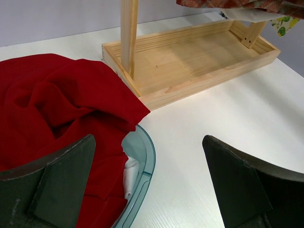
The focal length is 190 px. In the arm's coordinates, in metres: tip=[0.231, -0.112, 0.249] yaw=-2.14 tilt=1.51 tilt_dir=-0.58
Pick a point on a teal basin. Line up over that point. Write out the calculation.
Teal basin: at (145, 162)
Where the gripper would land: (136, 193)
Error right in the picture ≈ 0.013 m
Error up in the picture ≈ 0.051 m
Picture right, in the arm's axes = (cos(yaw), sin(yaw)) = (cos(-2.14), sin(-2.14)) = (-0.539, -0.842)
Picture up, in the arm's axes = (-sin(yaw), cos(yaw)) = (0.842, -0.539)
Move = error right * picture right + error up * picture up = 0.013 * (-0.539, -0.842) + 0.051 * (0.842, -0.539) = (0.036, -0.038) m
New position = tip + move = (0.231, -0.112) + (0.036, -0.038) = (0.267, -0.150) m
Length of the move = sqrt(0.036^2 + (-0.038)^2) = 0.052 m
Lined up before moving (within 0.02 m)? 0.052 >= 0.02, so no
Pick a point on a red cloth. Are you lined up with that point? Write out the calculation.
Red cloth: at (57, 105)
Where the gripper would land: (136, 193)
Error right in the picture ≈ -0.116 m
Error up in the picture ≈ 0.085 m
Picture right, in the arm's axes = (cos(yaw), sin(yaw)) = (cos(-2.14), sin(-2.14)) = (-0.539, -0.842)
Picture up, in the arm's axes = (-sin(yaw), cos(yaw)) = (0.842, -0.539)
Move = error right * picture right + error up * picture up = -0.116 * (-0.539, -0.842) + 0.085 * (0.842, -0.539) = (0.134, 0.052) m
New position = tip + move = (0.231, -0.112) + (0.134, 0.052) = (0.365, -0.060) m
Length of the move = sqrt(0.134^2 + 0.052^2) = 0.144 m
Lined up (within 0.02 m)? 0.144 >= 0.02, so no
